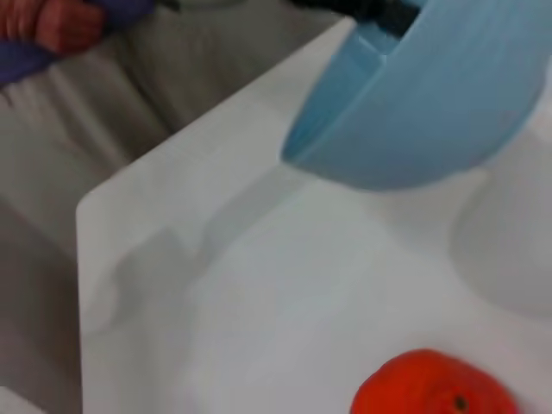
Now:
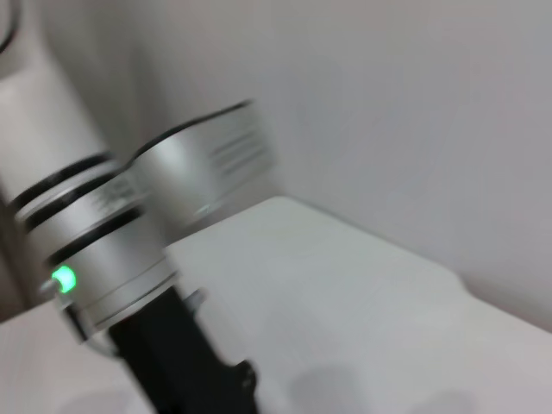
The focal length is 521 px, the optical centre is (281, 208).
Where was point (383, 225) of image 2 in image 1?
out of view
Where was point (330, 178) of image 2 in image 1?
out of view
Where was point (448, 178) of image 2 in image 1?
out of view
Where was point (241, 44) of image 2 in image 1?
out of view
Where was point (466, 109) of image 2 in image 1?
out of view
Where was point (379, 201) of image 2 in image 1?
out of view
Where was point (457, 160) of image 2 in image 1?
out of view
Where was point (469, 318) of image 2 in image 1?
out of view
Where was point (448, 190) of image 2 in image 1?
out of view
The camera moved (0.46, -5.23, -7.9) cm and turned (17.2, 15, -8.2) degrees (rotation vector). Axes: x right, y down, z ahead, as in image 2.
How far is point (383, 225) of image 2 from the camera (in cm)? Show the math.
Same point in image 1: out of view, so can't triangulate
Depth ≈ 67.9 cm
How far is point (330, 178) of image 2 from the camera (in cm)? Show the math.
Same point in image 1: out of view, so can't triangulate
Depth ≈ 73.8 cm
